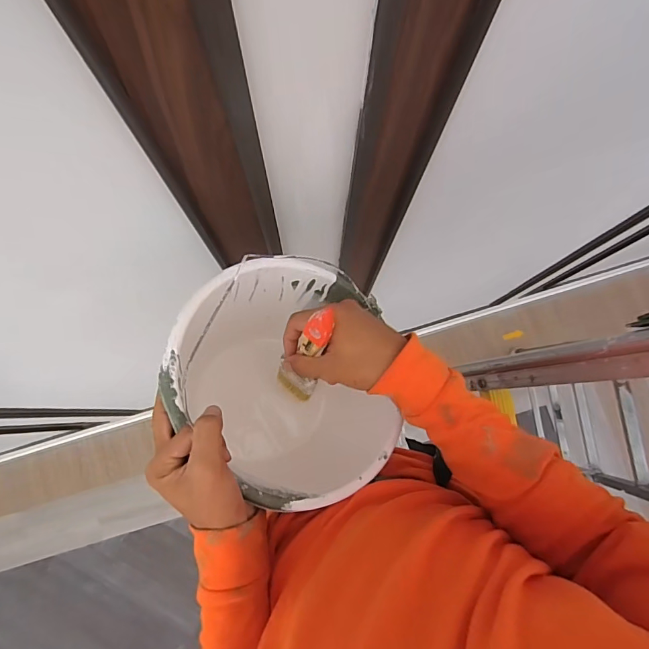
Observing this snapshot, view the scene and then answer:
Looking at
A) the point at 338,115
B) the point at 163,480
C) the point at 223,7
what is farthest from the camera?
the point at 338,115

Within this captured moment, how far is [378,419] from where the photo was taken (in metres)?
0.558

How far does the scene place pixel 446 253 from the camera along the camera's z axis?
177.6 centimetres

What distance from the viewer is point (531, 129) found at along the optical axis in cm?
127.0

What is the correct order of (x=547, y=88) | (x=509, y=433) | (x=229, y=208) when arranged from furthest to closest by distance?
(x=547, y=88) > (x=229, y=208) > (x=509, y=433)

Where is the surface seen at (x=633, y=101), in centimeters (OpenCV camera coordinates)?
(72.2, -51.9, 108.1)

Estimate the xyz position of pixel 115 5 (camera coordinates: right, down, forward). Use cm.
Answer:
(-12.4, -18.7, 26.2)

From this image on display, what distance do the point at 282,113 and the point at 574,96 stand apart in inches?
42.73

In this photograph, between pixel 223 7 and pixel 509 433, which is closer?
pixel 223 7

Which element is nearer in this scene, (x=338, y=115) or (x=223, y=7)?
(x=223, y=7)

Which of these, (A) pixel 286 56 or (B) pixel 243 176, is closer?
(A) pixel 286 56

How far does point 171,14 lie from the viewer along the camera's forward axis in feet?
0.909

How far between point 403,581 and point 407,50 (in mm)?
403

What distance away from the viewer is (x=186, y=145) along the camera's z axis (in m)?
0.393

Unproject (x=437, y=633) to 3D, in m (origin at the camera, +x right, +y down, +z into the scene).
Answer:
(0.058, 0.159, 0.211)

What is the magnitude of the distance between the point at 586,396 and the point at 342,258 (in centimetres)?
111.2

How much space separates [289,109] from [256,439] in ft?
1.249

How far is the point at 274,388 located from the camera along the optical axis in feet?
1.813

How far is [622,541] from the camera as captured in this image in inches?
12.35

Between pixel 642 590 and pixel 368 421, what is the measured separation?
323mm

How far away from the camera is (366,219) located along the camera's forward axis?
0.701 meters

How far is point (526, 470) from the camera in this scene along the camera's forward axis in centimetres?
35.8

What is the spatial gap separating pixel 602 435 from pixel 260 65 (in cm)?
151.1
